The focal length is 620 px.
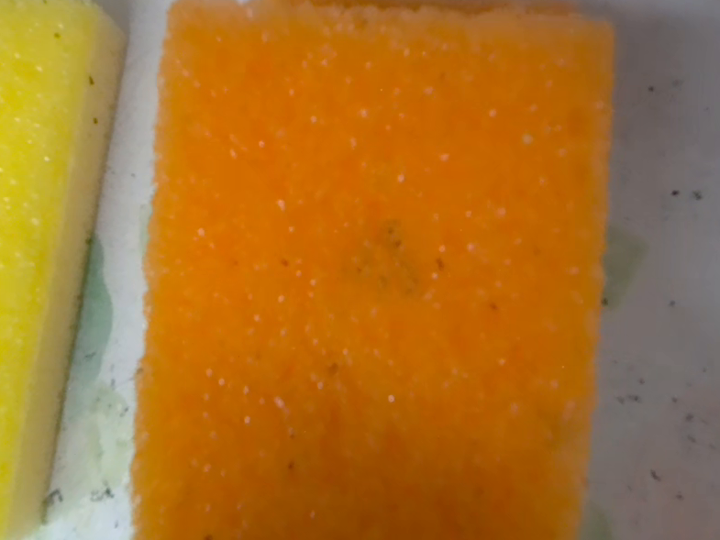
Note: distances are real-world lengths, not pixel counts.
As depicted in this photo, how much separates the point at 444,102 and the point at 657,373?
0.288ft

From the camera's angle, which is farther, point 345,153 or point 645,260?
point 645,260

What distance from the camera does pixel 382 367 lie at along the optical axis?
0.295ft

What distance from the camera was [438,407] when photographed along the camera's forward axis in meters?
0.088

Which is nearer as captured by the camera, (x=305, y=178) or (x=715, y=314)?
(x=305, y=178)

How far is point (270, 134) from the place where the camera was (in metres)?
0.094

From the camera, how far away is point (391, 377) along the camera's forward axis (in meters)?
0.089

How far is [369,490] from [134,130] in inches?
4.16

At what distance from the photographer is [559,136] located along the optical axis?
0.092 metres

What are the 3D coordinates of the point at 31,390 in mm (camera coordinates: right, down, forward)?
(-71, 24, 130)

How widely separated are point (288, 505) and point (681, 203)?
11.4 cm

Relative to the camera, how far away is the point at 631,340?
0.473ft

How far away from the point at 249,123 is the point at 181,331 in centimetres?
3.1

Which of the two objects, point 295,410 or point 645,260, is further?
point 645,260

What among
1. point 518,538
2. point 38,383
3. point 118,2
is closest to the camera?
point 518,538

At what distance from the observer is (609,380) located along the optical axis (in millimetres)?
143

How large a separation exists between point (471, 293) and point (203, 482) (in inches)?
1.84

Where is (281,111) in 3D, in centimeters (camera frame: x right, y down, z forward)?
(-1.2, -2.2, 9.4)

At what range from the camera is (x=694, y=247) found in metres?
0.146

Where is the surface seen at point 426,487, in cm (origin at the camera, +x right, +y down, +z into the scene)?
(0.9, 2.9, 8.7)

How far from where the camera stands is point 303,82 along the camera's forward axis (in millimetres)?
94

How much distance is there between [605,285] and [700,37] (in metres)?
0.061

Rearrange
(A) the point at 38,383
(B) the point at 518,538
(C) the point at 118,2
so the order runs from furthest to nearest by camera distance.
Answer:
(C) the point at 118,2 → (A) the point at 38,383 → (B) the point at 518,538
